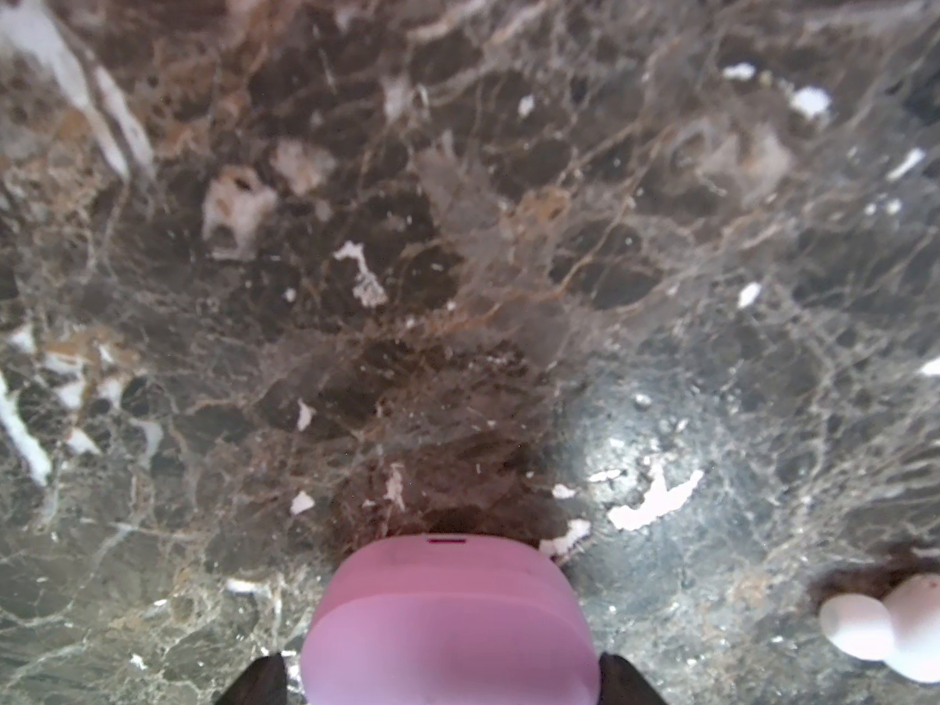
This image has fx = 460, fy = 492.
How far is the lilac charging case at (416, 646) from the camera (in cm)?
8.4
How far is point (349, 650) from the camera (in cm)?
8.2
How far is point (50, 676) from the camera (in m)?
0.133
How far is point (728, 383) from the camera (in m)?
0.091
